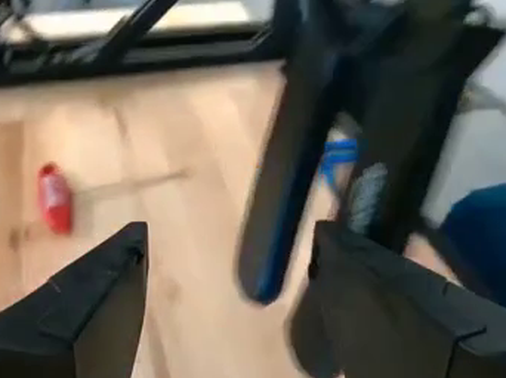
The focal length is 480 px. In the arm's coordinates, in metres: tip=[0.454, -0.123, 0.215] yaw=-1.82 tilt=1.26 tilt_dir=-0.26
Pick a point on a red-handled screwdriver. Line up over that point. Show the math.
Red-handled screwdriver: pixel (56, 198)
Where the gripper would land: below the picture
Gap right in the picture ≈ -0.118 m
Gap up in the picture ≈ 0.216 m
Picture right, in the arm's axes = (cos(yaw), sin(yaw)) = (cos(-1.82), sin(-1.82)) = (-0.247, -0.969)
Picture up, in the arm's axes = (-sin(yaw), cos(yaw)) = (0.969, -0.247)
Move = gap right × picture right + gap up × picture up = -0.118 × (-0.247, -0.969) + 0.216 × (0.969, -0.247) = (0.238, 0.061) m
Goal = tip + move = (0.454, -0.123) + (0.238, 0.061) = (0.692, -0.062) m
Distance to move = √(0.238² + 0.061²) = 0.246 m
Lined up to begin with (within 0.02 m)? 0.246 ≥ 0.02, so no
